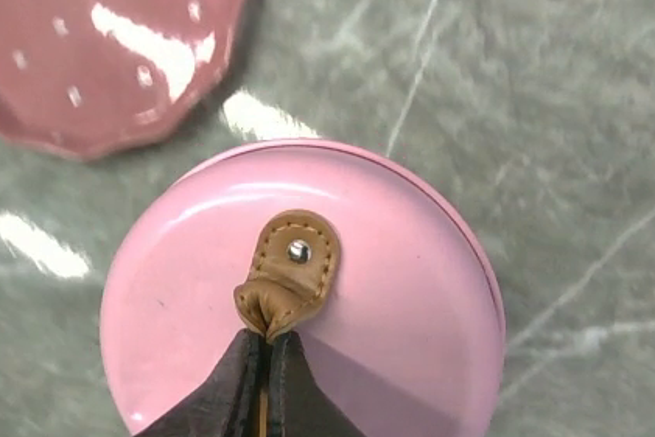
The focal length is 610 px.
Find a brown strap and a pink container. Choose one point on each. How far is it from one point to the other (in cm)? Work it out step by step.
Brown strap: pixel (283, 293), depth: about 13.9 cm
Pink container: pixel (405, 341), depth: about 14.3 cm
Offset across the image: about 3.0 cm
Depth offset = 14.3 - 13.9 = 0.4 cm
Distance = sqrt(offset across the image^2 + depth offset^2) = sqrt(3.0^2 + 0.4^2) = 3.0 cm
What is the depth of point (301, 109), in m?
0.357
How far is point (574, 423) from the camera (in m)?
0.354
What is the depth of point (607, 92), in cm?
33.5
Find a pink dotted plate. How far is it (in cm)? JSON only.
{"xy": [83, 14], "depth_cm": 35.9}
